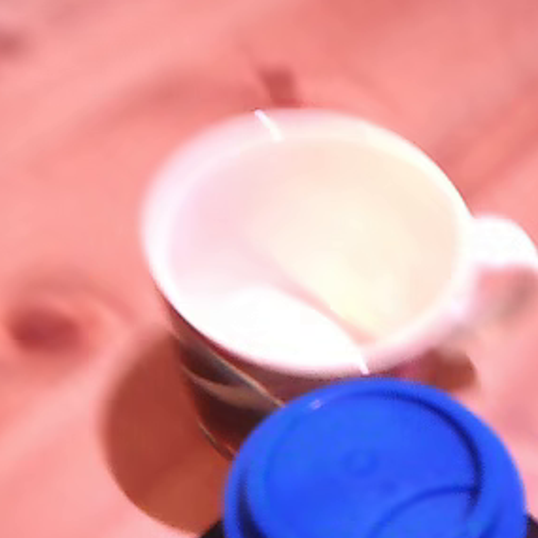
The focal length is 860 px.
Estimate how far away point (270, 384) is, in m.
0.200
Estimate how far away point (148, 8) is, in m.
0.384
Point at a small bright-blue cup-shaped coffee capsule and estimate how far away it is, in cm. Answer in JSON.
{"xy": [376, 506], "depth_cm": 9.3}
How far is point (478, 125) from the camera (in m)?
0.360
